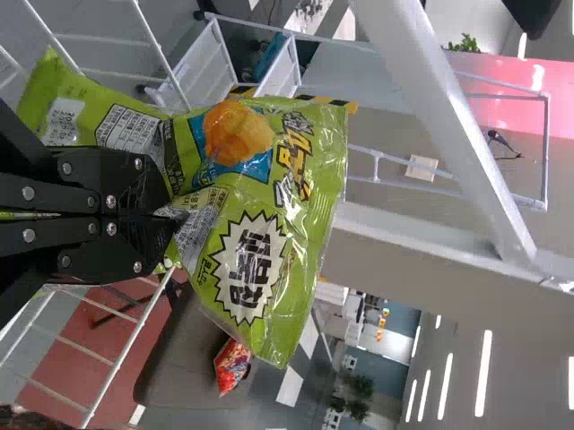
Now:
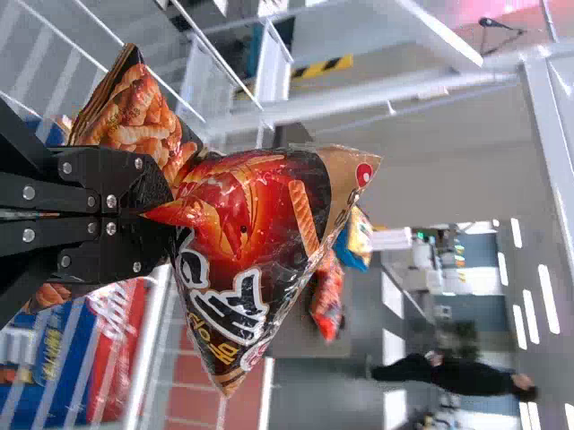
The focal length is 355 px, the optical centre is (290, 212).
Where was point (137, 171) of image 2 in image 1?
on the gripper
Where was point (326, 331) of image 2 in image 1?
[223, 386]
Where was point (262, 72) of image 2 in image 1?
[266, 82]
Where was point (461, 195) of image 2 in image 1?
[408, 280]
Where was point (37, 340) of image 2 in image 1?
out of view
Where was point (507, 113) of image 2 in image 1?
[479, 224]
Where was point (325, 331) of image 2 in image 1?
[223, 385]
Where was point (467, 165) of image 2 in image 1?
[426, 257]
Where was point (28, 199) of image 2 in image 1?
on the gripper
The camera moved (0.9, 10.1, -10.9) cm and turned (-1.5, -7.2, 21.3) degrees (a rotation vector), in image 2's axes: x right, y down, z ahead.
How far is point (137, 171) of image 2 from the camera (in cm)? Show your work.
Same point in image 1: it moves with the camera, so can't triangulate
Depth ≈ 14.6 cm
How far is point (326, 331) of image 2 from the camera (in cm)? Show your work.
Same point in image 1: (223, 386)
Lens distortion: small
Corrected for the turn = (223, 386) rotated by (1.5, 7.2, -21.3) degrees = (332, 378)
Parallax in y = 378 - 331 = 47 px
Pixels from centre = 378 - 212 = 166 px
Depth = (focal length * move down - pixels from centre * move ahead) / parallax = (355 * 10.1 - 166 * (-10.9)) / 47 = (3585.5 - (-1809.4)) / 47 = 5394.9 / 47 = 114.8 cm
